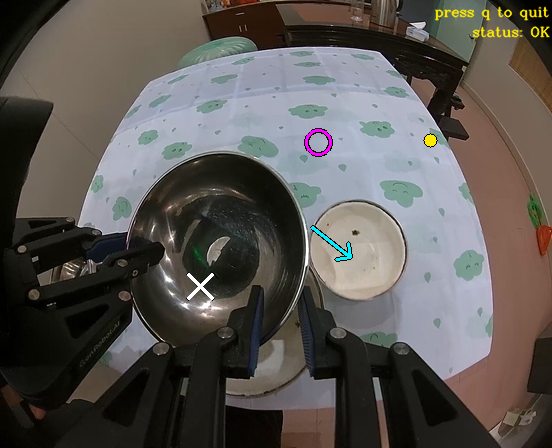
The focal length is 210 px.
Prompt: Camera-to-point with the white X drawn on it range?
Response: Around 6.1 inches

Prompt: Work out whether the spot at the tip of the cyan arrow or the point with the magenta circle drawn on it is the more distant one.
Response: The point with the magenta circle drawn on it

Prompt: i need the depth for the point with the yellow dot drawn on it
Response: Around 11.2 inches

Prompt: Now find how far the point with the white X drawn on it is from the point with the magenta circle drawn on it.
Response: Around 10.5 inches

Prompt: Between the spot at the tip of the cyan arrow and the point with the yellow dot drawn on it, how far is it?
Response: Around 11.1 inches

